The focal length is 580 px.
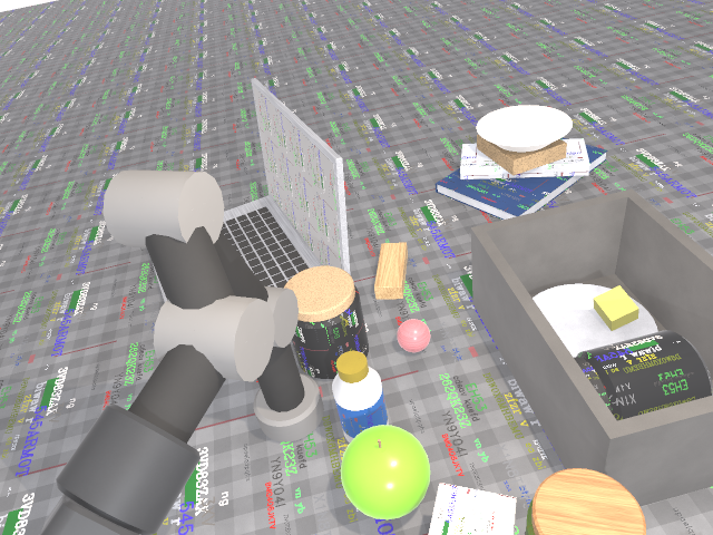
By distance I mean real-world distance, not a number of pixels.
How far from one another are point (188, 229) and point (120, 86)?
1.472m

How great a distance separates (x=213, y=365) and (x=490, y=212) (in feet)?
2.034

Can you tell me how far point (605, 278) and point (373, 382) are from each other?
1.201 ft

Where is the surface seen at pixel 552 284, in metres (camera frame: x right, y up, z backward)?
(0.249, -0.022, -0.735)

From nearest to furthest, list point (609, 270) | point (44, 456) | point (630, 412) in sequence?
point (630, 412)
point (44, 456)
point (609, 270)

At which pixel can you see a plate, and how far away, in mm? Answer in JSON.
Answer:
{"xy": [524, 127], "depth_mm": 949}

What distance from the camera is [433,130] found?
1145 millimetres

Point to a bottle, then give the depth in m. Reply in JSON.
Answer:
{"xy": [358, 395], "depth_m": 0.555}

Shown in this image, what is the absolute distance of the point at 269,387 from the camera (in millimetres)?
585

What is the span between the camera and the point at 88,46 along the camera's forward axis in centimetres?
206.4

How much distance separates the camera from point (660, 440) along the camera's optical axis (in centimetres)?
45.2

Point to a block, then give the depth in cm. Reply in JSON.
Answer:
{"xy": [391, 271], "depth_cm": 78.6}

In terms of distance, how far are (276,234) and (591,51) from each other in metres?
0.914

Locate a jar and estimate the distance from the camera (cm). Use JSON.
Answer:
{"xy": [326, 319], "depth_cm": 62.1}

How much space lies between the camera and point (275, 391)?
0.589 meters

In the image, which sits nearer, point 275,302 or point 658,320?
point 275,302

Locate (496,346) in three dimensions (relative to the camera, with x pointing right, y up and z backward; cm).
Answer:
(16.6, -9.3, -68.4)

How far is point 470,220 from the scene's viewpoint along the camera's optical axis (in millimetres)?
890

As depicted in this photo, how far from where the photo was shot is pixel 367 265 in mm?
840

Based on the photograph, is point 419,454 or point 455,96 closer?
point 419,454

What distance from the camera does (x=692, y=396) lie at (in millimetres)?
516
